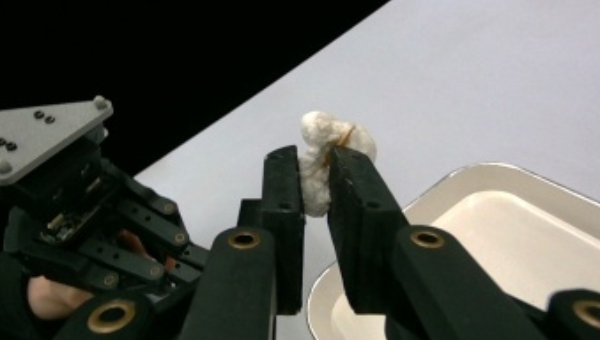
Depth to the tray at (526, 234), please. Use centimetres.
Around 21.2 centimetres.

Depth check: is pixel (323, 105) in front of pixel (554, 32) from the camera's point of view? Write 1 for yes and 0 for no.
0

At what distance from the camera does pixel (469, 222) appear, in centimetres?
Around 23.2 centimetres.

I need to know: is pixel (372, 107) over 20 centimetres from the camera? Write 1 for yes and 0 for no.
1

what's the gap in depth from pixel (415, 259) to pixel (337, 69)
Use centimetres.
Around 40.6 centimetres.

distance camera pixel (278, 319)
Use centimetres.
Around 24.5 centimetres.

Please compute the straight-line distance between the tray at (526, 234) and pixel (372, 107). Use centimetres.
Around 19.3 centimetres.

